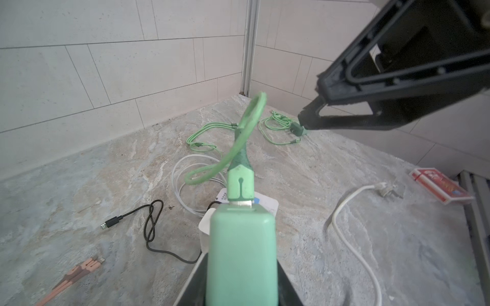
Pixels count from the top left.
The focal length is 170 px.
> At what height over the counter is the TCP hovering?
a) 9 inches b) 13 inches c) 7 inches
c
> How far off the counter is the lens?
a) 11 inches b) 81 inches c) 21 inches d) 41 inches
a
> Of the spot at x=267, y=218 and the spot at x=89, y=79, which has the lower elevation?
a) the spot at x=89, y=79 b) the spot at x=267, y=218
a
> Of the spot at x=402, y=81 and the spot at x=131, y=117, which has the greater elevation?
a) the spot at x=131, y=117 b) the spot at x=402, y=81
b
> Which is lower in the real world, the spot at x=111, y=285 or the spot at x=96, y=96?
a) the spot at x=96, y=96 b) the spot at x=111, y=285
b
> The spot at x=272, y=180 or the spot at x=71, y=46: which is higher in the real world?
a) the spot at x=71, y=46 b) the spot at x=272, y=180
a
